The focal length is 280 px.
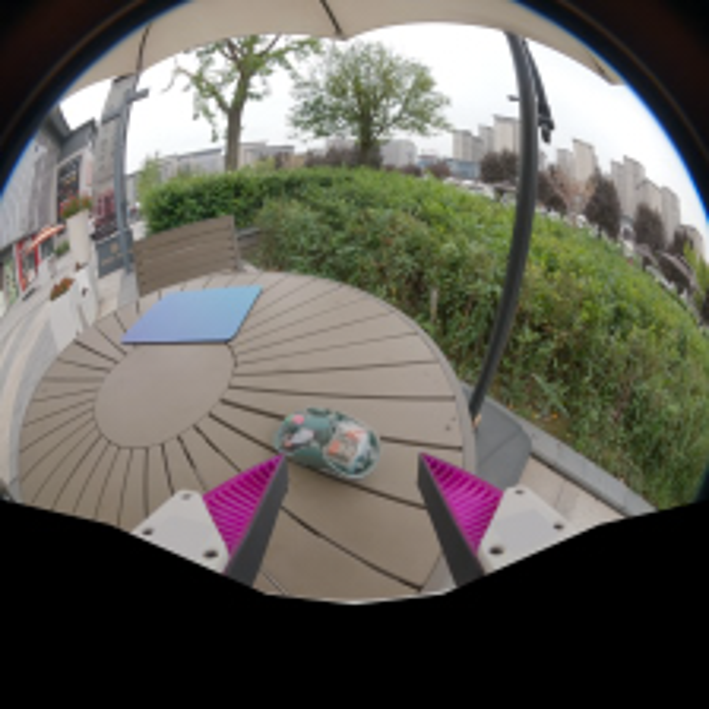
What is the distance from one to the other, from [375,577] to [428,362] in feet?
0.91

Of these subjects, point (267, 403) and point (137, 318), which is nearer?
point (267, 403)

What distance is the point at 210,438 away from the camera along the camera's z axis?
25.2 centimetres

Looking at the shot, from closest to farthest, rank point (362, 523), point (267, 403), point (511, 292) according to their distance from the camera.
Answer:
point (362, 523) → point (267, 403) → point (511, 292)

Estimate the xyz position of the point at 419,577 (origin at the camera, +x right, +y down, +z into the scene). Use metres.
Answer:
(0.049, 0.169, 0.152)

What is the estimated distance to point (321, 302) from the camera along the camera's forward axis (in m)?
0.51

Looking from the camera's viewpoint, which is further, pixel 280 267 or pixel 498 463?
pixel 280 267

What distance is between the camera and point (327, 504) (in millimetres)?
207

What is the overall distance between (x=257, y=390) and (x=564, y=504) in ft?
4.42

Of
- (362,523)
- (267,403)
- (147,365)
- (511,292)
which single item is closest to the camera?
(362,523)

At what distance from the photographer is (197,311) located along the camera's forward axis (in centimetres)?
46.6

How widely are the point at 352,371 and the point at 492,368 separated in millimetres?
649

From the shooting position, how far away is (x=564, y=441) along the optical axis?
1069 mm

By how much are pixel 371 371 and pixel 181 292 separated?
1.644ft

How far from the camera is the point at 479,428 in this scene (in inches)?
40.92

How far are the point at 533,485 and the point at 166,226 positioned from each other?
4.00 meters

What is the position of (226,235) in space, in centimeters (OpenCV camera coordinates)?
(-54.5, -49.9, 100.9)

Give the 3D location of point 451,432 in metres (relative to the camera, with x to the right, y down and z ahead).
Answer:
(0.101, 0.083, 0.272)

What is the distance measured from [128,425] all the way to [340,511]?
27.4 cm

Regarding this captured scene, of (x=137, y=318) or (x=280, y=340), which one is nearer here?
(x=280, y=340)

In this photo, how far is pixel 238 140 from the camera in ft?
11.03

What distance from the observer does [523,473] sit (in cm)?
99.5

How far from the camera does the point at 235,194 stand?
2860mm
